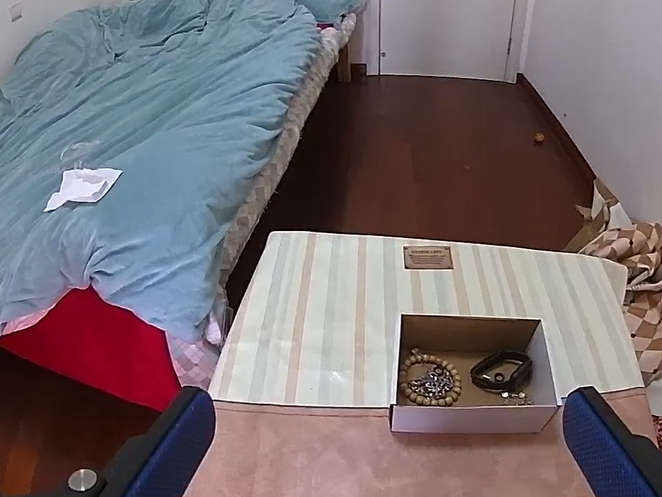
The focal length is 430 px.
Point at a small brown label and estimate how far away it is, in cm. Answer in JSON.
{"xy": [416, 255], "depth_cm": 66.7}
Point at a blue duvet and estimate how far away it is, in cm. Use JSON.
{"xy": [168, 89], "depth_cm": 86.6}
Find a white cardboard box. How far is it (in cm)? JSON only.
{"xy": [462, 340], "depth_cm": 52.1}
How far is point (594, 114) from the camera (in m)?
1.532
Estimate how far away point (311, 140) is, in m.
1.841
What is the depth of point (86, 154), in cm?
67.8
